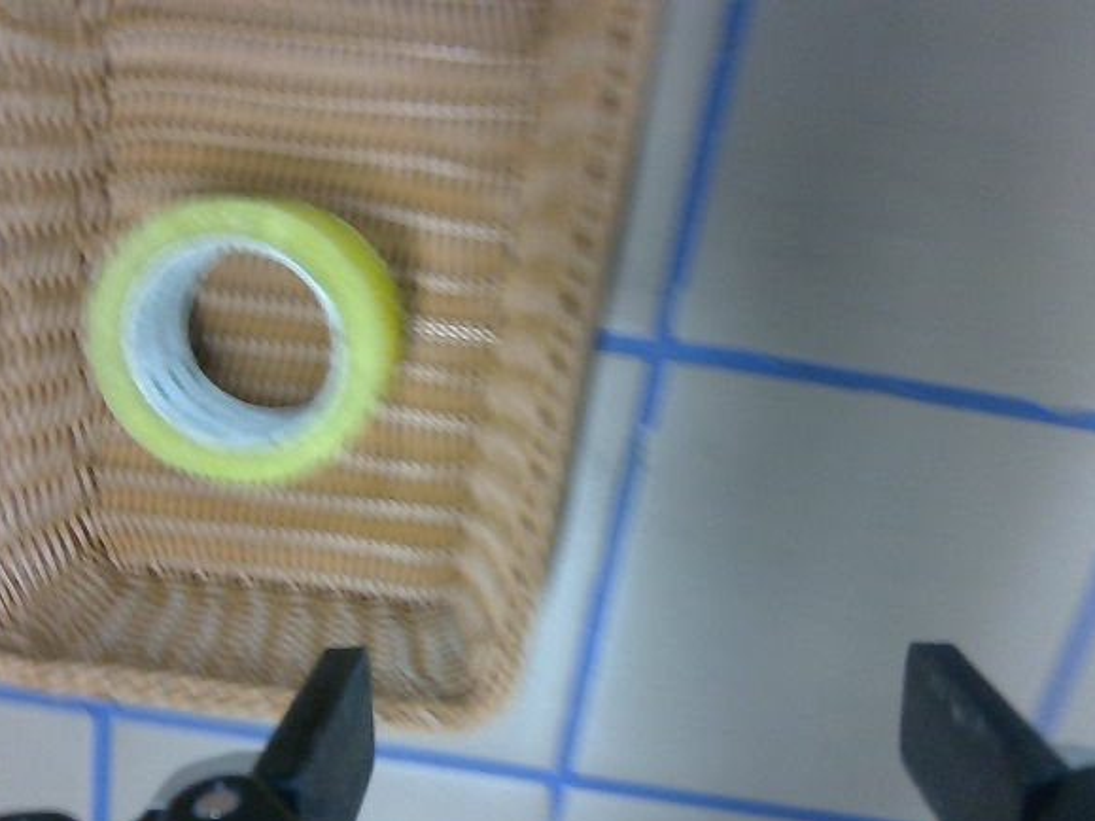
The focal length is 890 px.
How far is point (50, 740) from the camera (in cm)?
46.7
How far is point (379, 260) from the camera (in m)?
0.373
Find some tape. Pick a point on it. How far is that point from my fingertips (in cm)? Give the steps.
Where the fingertips would meet: pixel (635, 665), depth ≈ 15.9 cm
Tape: pixel (218, 436), depth ≈ 36.7 cm
Ahead = object depth - fingertip depth = 36.7 - 15.9 = 20.8 cm
Right of the fingertips ≈ -15.8 cm
Down from the fingertips ≈ -4.5 cm
Distance = sqrt(ahead^2 + right^2 + down^2) = sqrt(20.8^2 + (-15.8)^2 + (-4.5)^2) = 26.5 cm
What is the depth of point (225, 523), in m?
0.421
